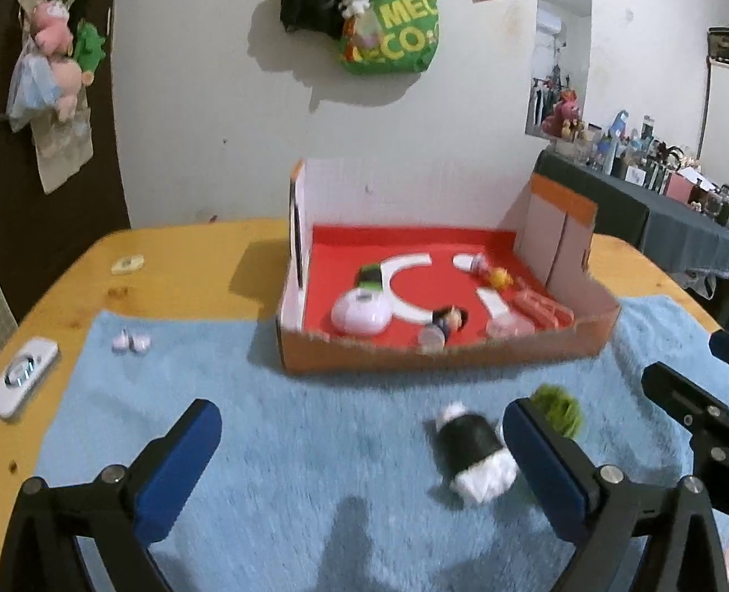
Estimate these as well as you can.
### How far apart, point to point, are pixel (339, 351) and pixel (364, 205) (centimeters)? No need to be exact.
22 cm.

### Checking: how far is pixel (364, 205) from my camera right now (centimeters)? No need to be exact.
38 cm.

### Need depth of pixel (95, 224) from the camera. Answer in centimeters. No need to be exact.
105 cm.

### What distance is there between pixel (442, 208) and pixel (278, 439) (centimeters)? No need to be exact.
31 cm.

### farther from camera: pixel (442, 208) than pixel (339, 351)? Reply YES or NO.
YES.

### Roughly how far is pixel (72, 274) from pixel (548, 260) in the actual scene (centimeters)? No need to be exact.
62 cm.

